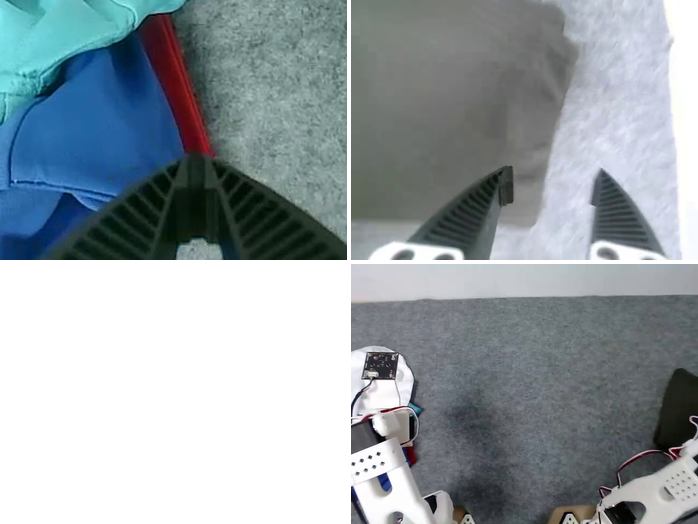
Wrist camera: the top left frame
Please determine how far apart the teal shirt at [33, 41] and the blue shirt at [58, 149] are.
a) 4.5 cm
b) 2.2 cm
a)
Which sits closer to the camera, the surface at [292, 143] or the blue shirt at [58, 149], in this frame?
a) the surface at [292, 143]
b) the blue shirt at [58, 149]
b)
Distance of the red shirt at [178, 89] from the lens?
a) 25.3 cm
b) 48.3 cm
a)
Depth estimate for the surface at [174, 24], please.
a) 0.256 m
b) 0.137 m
a)
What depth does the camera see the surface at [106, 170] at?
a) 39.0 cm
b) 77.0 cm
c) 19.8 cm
c)
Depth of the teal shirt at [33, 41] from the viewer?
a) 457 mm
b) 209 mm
b)
